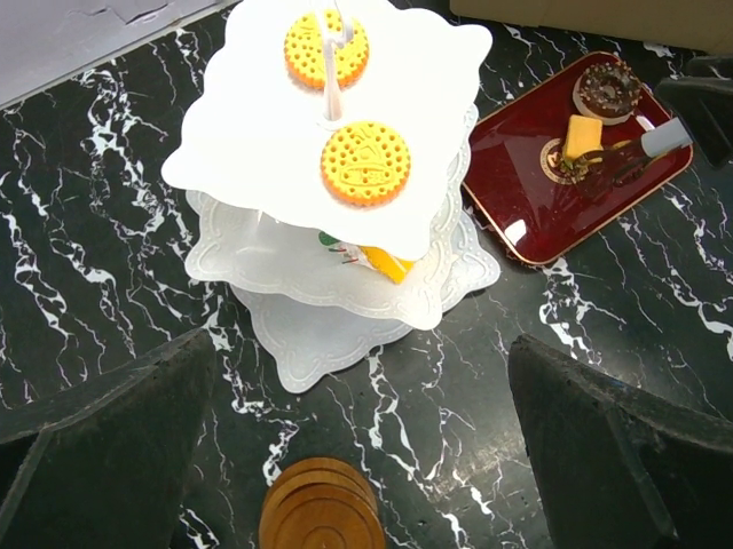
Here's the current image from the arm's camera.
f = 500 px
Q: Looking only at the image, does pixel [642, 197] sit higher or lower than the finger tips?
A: higher
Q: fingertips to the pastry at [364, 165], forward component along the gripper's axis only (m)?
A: 0.133 m
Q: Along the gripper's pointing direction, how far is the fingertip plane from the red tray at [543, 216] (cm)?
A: 31.1 cm
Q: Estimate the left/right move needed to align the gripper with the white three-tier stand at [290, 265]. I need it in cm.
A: left by 5.5 cm
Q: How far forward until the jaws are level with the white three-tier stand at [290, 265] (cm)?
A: 16.3 cm
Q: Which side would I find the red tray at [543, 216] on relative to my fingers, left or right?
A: right
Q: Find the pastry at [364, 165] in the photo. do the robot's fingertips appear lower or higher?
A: lower
